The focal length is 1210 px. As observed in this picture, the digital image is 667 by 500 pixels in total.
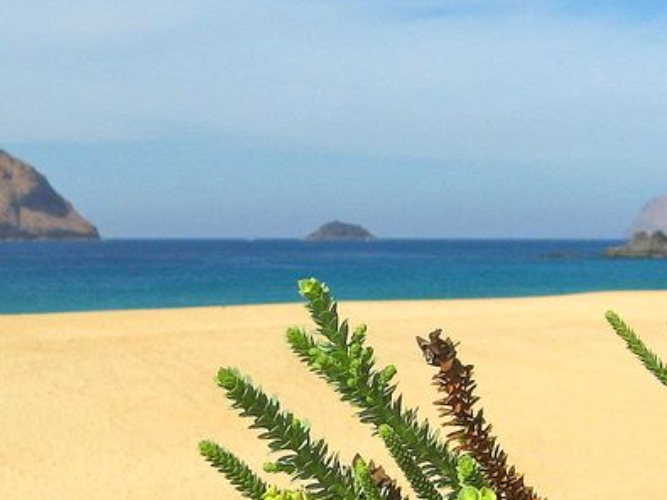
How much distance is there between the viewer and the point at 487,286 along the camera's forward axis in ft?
205

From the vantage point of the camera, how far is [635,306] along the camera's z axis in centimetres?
3066

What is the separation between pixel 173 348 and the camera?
22.6 meters

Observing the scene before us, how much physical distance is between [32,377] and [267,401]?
762 inches

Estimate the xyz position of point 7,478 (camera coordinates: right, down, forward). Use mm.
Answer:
(-3929, 2750, 14119)

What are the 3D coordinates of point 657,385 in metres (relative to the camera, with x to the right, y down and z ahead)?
(4.65, 1.99, 17.91)

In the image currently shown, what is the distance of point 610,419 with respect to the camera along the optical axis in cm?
1648

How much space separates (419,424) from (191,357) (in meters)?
20.5

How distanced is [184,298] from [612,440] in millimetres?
39915

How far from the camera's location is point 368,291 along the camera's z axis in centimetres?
6035

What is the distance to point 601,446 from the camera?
15.0m

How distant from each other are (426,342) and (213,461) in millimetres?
313

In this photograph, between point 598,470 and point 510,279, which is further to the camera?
point 510,279

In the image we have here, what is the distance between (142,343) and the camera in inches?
914

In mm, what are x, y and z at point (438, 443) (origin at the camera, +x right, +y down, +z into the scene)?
(128, 239, 1496)

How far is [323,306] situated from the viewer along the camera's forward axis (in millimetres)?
1422

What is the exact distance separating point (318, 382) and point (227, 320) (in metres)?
9.37

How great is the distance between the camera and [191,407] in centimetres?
1785

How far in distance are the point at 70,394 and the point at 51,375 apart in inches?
58.5
